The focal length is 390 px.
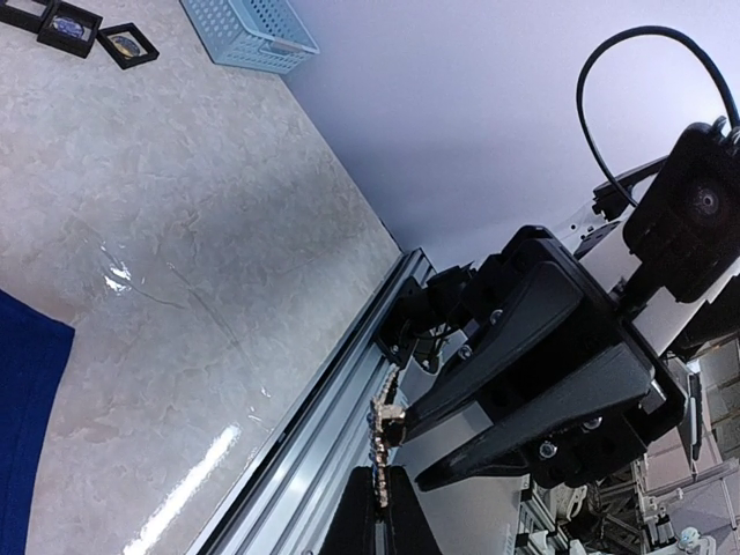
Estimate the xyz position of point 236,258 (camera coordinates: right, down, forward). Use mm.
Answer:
(-144, -18, 423)

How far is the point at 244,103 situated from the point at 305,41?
216 mm

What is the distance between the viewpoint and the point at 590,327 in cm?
12.8

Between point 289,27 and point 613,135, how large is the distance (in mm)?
623

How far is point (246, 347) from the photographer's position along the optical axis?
0.38m

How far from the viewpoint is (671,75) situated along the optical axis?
0.51m

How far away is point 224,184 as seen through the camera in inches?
17.91

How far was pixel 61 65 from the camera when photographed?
309 millimetres

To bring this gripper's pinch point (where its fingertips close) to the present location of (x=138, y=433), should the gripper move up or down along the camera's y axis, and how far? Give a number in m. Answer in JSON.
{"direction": "down", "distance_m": 0.068}

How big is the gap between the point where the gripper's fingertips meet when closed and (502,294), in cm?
10.0

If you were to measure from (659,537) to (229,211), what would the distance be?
12.403 ft

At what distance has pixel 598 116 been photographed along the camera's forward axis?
588 millimetres

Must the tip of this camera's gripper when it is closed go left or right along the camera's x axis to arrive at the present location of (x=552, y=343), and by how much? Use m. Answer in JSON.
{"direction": "right", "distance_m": 0.067}

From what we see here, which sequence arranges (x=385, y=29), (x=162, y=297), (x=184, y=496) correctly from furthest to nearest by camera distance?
(x=385, y=29)
(x=162, y=297)
(x=184, y=496)

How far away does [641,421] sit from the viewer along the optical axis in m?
0.12

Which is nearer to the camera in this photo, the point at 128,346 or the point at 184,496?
the point at 184,496

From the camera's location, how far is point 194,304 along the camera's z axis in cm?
35.6

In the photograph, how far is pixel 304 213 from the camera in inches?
21.95

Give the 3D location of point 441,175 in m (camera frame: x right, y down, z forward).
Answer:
(0.131, -0.183, 0.722)

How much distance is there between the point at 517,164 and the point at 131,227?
0.60 m

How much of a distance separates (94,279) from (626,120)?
0.78 meters

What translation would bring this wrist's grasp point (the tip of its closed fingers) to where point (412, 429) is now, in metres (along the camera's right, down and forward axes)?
(0.010, -0.015, 0.002)

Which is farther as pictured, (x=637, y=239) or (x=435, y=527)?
(x=637, y=239)

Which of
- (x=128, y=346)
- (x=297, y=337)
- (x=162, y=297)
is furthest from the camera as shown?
(x=297, y=337)

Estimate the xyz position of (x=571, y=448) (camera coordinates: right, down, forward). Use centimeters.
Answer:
(7.5, 6.4, 12.8)

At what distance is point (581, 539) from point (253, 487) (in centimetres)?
151.3

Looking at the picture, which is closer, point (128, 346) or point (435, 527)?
point (435, 527)
